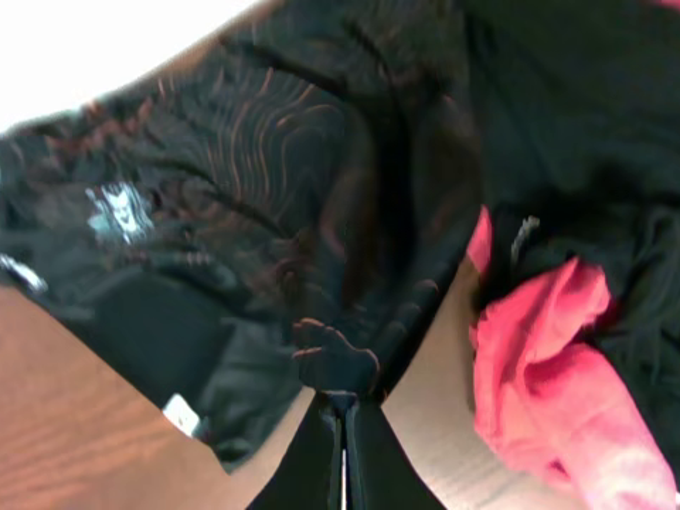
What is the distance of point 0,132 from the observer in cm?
47.4

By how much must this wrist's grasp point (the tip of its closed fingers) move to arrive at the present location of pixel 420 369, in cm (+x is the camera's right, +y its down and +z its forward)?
(7.0, 6.5, 30.5)

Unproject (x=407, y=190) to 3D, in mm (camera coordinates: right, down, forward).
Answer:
(56, -54, 385)

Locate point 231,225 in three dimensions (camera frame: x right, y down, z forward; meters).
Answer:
(-0.102, -0.027, 0.432)

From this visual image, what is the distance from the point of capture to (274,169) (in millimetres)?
429

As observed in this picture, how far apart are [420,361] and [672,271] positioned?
0.198 meters

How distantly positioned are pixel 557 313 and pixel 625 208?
9.1 centimetres

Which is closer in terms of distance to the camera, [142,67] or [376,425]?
[376,425]

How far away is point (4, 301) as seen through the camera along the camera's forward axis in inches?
19.01

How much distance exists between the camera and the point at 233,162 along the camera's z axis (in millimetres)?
441

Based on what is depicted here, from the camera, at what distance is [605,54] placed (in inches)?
14.70

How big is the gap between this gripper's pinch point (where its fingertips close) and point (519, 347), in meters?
0.259

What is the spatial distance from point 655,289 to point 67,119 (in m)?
0.554

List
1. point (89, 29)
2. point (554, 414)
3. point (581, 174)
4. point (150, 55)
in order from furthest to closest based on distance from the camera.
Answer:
point (150, 55) → point (89, 29) → point (581, 174) → point (554, 414)

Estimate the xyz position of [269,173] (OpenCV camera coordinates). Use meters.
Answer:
(-0.066, -0.076, 0.430)

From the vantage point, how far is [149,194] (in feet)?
1.495

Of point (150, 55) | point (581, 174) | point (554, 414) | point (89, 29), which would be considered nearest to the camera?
point (554, 414)

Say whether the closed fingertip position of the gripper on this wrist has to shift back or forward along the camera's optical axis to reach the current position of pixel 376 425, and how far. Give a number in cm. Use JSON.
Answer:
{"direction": "back", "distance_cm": 2.0}

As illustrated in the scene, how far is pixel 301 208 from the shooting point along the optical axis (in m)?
0.418

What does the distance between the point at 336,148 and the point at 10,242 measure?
1.154 ft

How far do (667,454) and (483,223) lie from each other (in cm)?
21.8

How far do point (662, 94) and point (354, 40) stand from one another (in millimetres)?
264

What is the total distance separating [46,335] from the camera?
0.470m

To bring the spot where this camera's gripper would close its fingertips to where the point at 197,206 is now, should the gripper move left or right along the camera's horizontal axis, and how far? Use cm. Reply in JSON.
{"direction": "left", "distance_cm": 13.7}

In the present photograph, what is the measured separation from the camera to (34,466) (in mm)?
457

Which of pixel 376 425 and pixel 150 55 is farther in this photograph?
pixel 150 55

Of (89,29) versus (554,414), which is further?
(89,29)
